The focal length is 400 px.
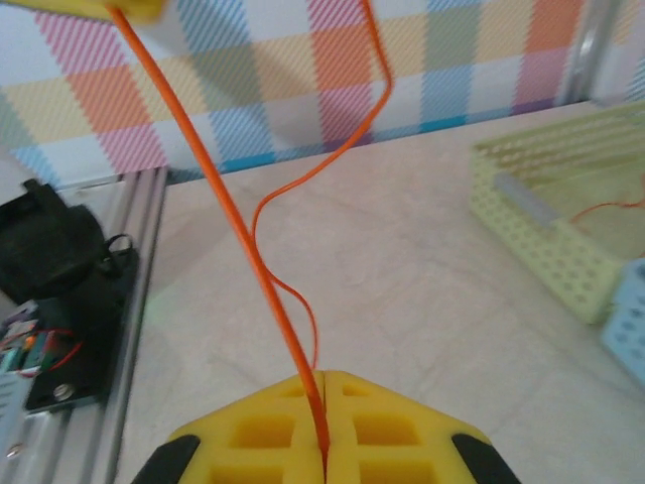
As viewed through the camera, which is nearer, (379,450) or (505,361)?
(379,450)

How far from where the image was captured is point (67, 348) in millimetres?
372

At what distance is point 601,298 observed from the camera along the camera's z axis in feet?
1.013

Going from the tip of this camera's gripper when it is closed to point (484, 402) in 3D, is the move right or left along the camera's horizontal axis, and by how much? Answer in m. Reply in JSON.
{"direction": "right", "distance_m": 0.125}

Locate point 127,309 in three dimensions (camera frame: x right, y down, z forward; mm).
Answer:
(-200, 69, 413)

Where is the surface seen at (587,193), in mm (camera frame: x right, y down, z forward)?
(321, -60, 468)

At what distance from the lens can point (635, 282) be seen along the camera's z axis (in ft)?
0.861

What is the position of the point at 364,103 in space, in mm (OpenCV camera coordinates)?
(76, -230, 649)

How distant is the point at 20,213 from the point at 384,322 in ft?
1.035

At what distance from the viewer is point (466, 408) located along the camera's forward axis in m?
0.298

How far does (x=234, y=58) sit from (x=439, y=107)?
352mm

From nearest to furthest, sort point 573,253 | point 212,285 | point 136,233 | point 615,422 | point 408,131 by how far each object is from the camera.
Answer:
1. point 615,422
2. point 573,253
3. point 212,285
4. point 136,233
5. point 408,131

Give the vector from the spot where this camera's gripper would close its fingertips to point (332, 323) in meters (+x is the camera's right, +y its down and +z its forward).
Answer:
(0.012, 0.040, 0.280)

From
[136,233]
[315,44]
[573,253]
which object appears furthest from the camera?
[315,44]

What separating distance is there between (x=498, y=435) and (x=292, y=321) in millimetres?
193

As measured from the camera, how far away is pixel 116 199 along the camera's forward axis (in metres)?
0.589

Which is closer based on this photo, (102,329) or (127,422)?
(127,422)

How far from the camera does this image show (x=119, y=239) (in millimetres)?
494

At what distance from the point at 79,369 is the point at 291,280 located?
213 millimetres

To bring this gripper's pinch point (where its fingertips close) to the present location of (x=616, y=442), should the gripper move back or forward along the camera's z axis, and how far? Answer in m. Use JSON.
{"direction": "forward", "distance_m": 0.176}

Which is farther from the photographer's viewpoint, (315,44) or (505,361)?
(315,44)

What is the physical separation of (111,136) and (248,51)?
24.8 cm

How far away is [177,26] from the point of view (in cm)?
52.8

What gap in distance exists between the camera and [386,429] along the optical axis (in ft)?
0.238

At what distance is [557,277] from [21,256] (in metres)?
0.444

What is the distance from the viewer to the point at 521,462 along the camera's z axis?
26.6cm

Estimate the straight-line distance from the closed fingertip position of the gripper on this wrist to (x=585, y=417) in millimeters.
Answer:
284
